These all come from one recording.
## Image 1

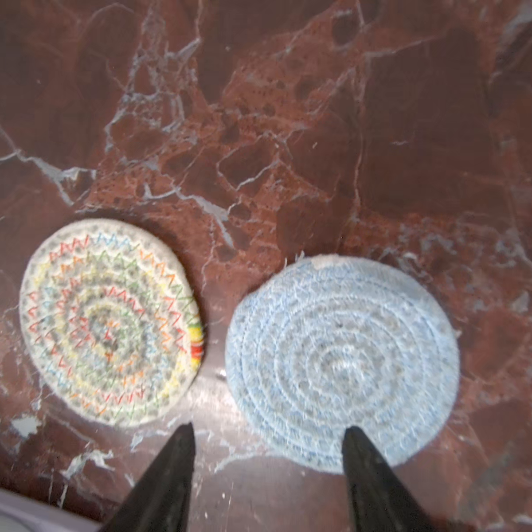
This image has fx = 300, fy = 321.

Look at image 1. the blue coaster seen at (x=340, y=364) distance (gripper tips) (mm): 62
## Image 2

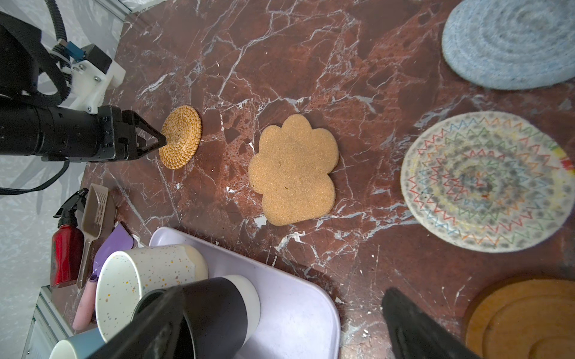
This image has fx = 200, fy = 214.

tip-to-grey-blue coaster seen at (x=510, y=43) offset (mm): right 194, up 107, forward 135
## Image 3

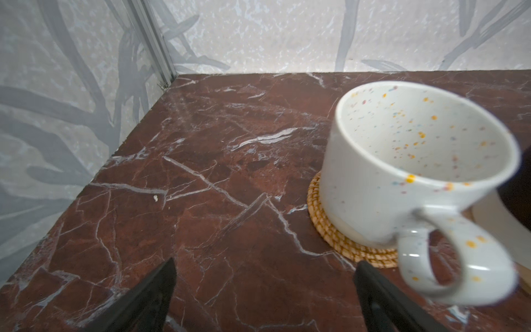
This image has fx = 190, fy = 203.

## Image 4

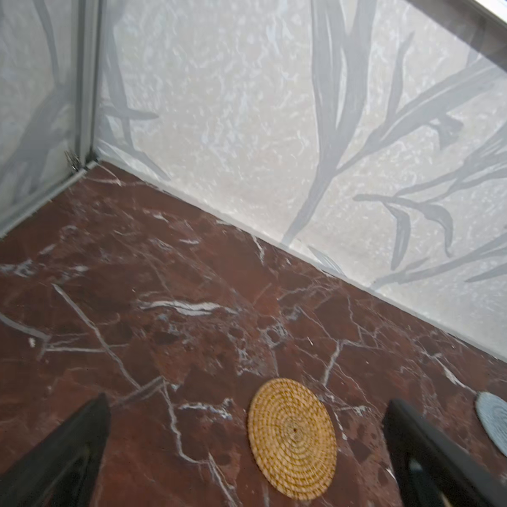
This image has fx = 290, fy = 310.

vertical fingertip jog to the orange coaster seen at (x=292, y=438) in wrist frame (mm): down 212
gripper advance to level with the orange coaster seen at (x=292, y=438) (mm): 125
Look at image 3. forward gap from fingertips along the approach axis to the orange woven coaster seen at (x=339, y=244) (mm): 54
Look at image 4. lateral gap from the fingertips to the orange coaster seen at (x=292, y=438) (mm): right 52
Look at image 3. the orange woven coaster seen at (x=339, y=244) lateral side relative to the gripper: right
